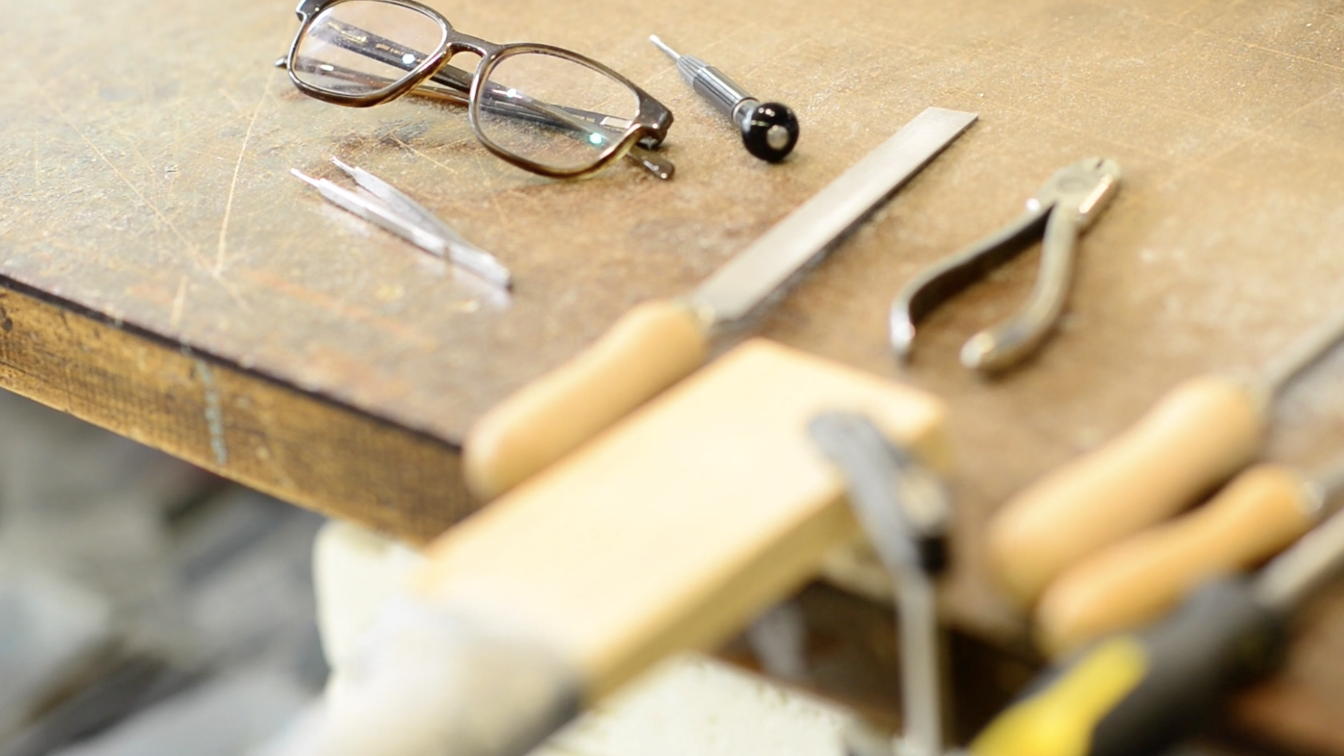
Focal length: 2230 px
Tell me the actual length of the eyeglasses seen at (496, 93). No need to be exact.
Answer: 14 cm.
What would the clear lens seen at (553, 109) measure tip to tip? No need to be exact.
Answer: 6 cm.
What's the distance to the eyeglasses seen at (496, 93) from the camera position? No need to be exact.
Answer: 83 cm.
